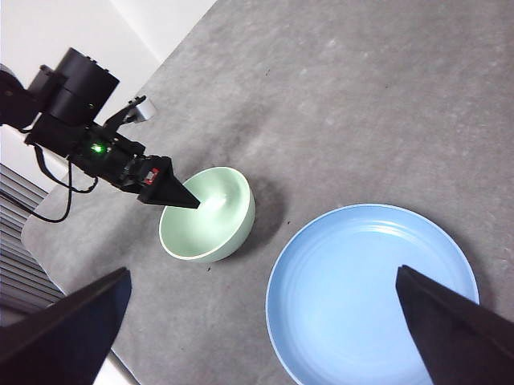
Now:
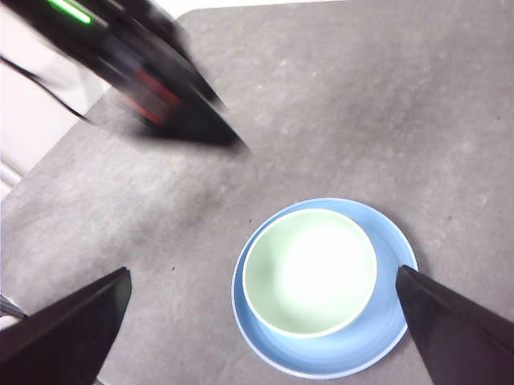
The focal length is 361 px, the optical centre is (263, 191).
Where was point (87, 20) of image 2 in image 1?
moved
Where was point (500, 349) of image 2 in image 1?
on the gripper
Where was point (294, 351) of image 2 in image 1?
[330, 375]
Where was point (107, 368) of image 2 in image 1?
[141, 368]
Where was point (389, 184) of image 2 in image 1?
[449, 189]
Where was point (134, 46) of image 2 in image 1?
moved
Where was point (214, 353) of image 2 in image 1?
[246, 365]
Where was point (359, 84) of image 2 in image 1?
[418, 69]
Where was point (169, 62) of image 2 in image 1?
moved
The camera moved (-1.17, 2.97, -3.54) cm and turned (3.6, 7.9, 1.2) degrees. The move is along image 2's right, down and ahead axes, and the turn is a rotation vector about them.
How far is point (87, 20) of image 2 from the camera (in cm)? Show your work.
Same point in image 1: it moved, so can't triangulate
Depth by eye ≈ 21.8 cm
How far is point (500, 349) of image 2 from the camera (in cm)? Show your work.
Same point in image 1: it moves with the camera, so can't triangulate
Depth by eye ≈ 7.5 cm
